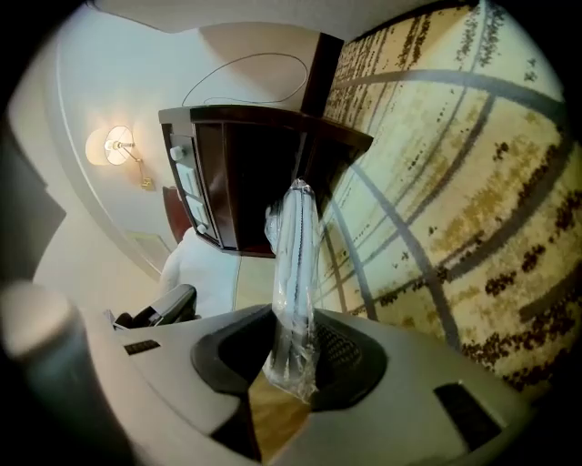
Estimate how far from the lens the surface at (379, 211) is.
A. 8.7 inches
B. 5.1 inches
A
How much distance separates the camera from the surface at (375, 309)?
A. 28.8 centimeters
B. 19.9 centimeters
B
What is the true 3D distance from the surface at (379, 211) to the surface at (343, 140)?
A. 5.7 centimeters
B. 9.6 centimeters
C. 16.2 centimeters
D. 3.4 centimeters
C
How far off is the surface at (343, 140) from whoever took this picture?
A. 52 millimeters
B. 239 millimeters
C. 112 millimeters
B
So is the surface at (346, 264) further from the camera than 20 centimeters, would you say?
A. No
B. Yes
B
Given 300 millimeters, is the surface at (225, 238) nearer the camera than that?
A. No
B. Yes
A
